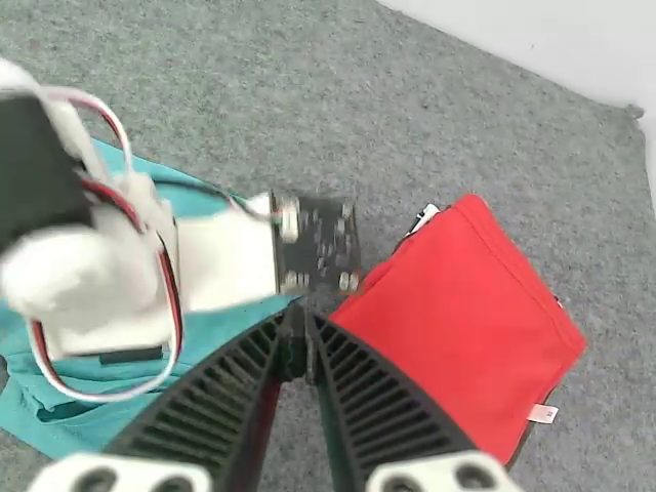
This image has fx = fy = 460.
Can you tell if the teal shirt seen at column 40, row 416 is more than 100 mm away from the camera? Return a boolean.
True

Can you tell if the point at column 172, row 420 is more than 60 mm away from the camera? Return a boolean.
True

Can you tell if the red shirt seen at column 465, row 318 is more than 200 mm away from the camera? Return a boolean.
True

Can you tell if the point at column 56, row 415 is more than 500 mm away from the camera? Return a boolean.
False

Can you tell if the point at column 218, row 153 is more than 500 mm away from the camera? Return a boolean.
False

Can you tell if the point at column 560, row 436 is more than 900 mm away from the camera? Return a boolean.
False

